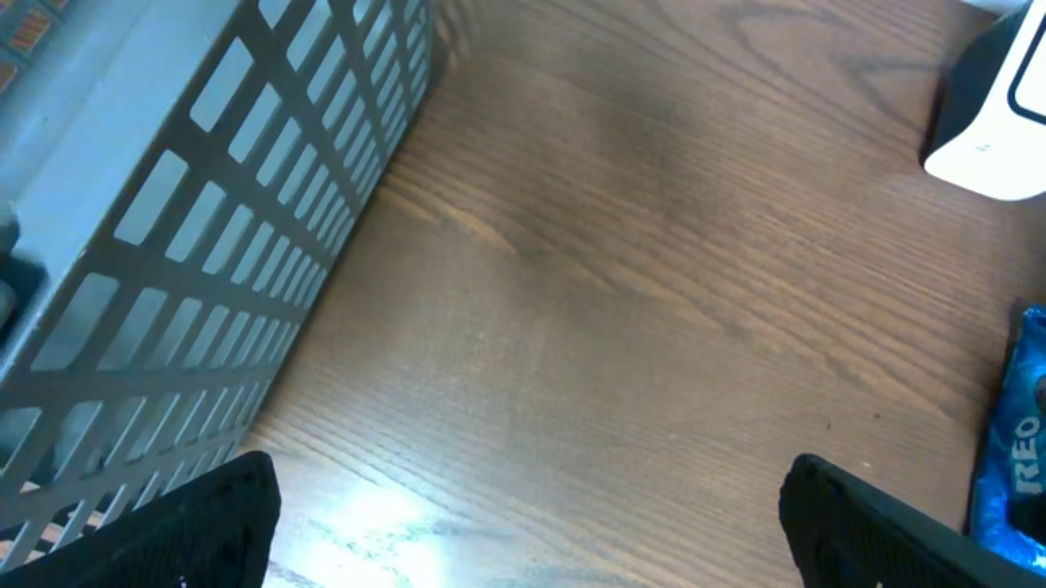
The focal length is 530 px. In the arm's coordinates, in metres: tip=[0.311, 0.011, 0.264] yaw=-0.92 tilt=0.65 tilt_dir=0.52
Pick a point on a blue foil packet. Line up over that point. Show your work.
Blue foil packet: at (1010, 474)
Spot straight below the gripper: (483, 418)
Offset right in the image ~ 0.363 m
Offset up in the image ~ -0.034 m
Image right, in the arm's axes = (cos(yaw), sin(yaw)) = (cos(-0.92), sin(-0.92)) = (0.606, -0.796)
Image up, in the arm's axes = (-sin(yaw), cos(yaw)) = (0.796, 0.606)
Move = offset right * image right + offset up * image up = 0.363 * (0.606, -0.796) + (-0.034) * (0.796, 0.606) = (0.193, -0.310) m
Goal = tip + move = (0.311, 0.011) + (0.193, -0.310) = (0.504, -0.299) m
Length of the move = sqrt(0.193**2 + (-0.310)**2) = 0.365 m
Lined up before the move (within 0.02 m)? 0.365 >= 0.02, so no
